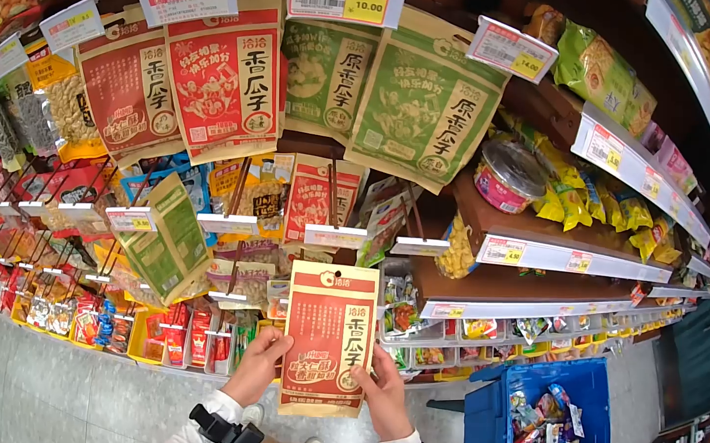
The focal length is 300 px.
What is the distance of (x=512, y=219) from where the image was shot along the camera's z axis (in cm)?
41.0

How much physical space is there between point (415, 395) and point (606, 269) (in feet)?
3.540

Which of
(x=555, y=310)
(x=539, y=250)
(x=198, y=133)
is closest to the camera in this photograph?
(x=198, y=133)

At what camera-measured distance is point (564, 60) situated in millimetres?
248

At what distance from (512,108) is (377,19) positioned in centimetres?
40.3

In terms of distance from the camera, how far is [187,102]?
0.981ft

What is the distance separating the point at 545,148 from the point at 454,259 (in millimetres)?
263

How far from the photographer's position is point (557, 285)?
0.642 meters

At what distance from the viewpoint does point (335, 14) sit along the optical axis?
187 millimetres

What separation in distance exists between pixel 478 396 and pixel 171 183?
1011 millimetres

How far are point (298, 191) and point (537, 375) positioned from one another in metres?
1.134

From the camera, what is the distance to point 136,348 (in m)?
0.901

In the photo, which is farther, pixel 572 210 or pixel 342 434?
pixel 342 434

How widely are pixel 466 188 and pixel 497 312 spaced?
0.979 ft

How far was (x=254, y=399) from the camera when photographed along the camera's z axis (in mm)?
322

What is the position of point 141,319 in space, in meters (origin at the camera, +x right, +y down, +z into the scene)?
(-0.892, 0.393, 0.976)

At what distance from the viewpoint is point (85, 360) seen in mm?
906

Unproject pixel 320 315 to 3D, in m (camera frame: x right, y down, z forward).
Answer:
(-0.048, 0.131, 0.406)

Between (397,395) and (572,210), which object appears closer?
(397,395)

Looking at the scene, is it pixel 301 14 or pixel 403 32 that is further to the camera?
pixel 403 32

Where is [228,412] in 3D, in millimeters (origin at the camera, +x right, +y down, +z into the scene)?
(-151, 230, 287)

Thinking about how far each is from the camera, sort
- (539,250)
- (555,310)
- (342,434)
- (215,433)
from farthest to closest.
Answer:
(342,434)
(555,310)
(539,250)
(215,433)

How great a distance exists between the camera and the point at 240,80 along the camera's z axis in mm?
306
